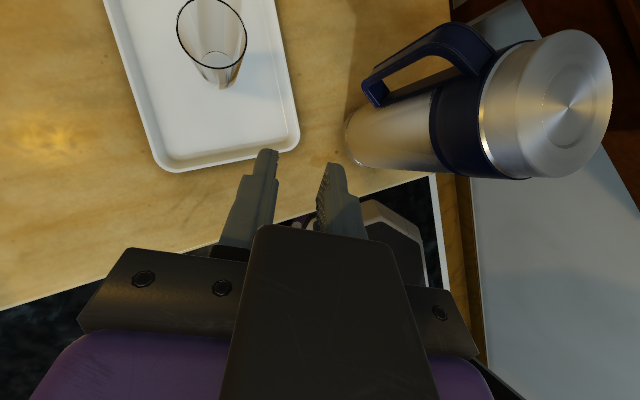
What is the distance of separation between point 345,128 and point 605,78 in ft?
0.962

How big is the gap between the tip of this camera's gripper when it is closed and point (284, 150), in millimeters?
259

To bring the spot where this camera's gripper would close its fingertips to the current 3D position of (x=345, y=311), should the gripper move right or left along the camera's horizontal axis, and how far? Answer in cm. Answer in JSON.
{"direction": "right", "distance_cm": 1.7}

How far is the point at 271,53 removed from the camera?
0.391 metres

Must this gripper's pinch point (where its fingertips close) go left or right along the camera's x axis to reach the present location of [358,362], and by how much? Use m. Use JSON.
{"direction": "right", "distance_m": 0.018}

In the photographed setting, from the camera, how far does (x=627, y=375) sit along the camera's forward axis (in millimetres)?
755

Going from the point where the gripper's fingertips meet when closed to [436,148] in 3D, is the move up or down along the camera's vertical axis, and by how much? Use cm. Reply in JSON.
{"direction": "up", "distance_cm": 3.4}

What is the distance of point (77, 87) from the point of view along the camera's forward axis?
0.330m

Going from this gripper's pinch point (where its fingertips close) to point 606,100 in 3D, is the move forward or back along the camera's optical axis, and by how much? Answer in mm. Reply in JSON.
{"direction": "forward", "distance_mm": 43}

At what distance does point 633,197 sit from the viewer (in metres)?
0.581

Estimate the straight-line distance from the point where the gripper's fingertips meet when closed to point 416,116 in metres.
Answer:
0.169

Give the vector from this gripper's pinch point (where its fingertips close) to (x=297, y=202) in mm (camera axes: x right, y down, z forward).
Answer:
(-25, 19, 286)

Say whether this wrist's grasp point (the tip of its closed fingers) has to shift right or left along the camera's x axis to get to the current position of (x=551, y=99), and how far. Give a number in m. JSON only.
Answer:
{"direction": "right", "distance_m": 0.175}

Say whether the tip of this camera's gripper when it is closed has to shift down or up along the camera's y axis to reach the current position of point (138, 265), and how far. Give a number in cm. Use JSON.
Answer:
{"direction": "down", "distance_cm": 3.0}

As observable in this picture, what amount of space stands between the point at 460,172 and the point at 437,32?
12.4 centimetres

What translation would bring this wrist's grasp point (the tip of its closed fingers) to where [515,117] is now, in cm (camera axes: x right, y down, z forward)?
(14.4, -4.1, 1.9)

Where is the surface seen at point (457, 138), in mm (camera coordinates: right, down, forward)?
(116, -52, 221)

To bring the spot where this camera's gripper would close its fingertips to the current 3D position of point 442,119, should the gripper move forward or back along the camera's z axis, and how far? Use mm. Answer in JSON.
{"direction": "forward", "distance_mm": 73}

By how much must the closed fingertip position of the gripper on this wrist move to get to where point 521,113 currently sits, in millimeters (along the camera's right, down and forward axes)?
(148, -43, 18)

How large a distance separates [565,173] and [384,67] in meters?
0.187
